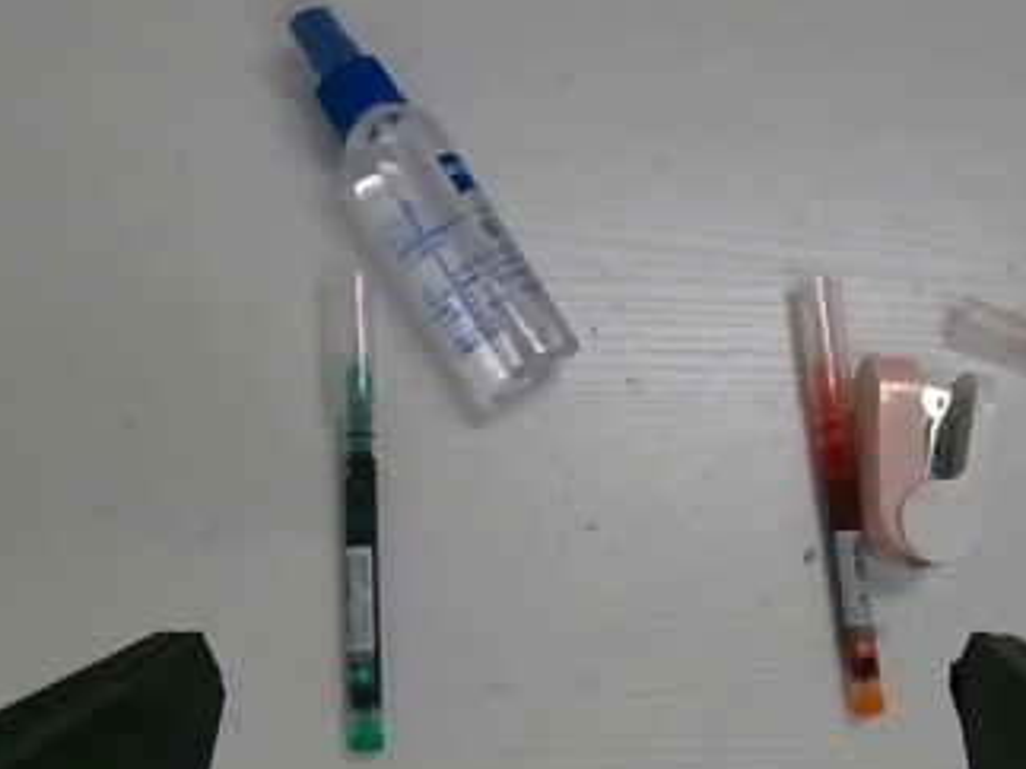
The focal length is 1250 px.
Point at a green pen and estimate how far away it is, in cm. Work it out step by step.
Pixel: (354, 306)
Edges: (351, 281), (363, 754)
Size in the image = sqrt((363 - 351)^2 + (754 - 281)^2) = 473 px
Actual size: about 13.9 cm
Depth = focal length * actual size / size in the image = 1250 * 13.9 / 473 = 36.7 cm
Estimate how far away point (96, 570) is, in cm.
34.4
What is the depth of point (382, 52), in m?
0.384
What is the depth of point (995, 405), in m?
0.412
